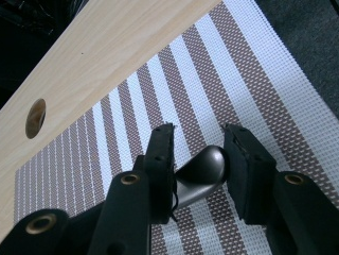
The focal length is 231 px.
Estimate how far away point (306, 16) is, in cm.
75.3
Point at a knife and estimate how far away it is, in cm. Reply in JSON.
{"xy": [200, 173], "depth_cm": 9.3}
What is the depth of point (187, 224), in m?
0.126
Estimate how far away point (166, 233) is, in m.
0.132
